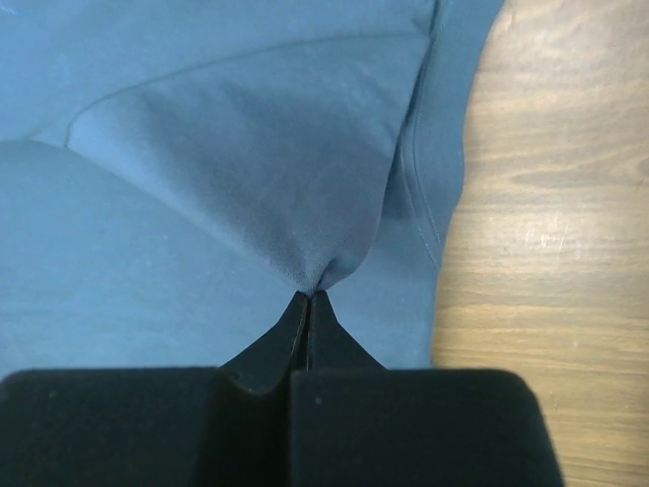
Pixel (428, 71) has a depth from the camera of 20.0 cm.
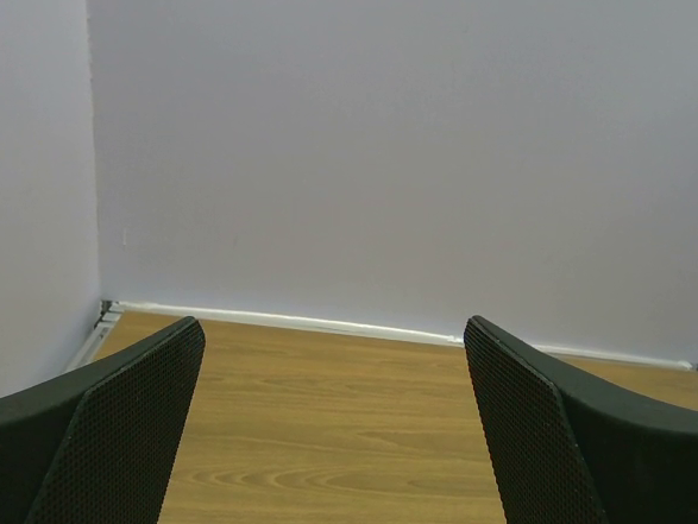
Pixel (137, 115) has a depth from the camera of 66.8 cm.
